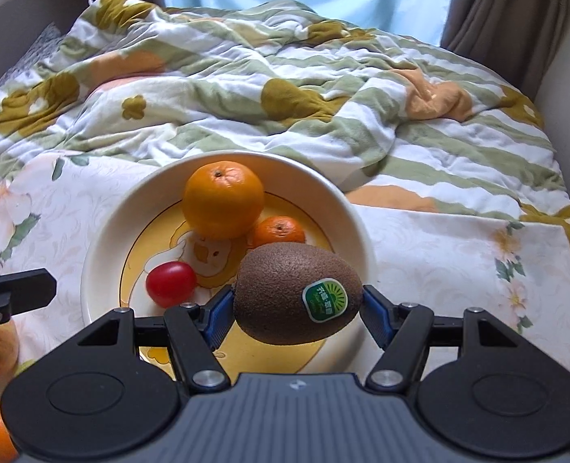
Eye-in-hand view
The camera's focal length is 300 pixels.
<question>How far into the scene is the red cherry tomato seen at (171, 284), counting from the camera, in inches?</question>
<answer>7.2in from the camera.</answer>
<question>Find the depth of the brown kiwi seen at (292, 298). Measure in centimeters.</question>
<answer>That's 11.6cm.</answer>
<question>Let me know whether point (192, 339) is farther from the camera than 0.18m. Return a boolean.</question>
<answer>False</answer>
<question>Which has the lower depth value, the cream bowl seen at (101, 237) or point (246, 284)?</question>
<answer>point (246, 284)</answer>
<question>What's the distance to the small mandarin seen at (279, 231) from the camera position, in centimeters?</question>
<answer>19.1cm.</answer>
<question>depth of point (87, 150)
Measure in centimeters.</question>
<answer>Point (87, 150) sits about 56.2cm away.</answer>
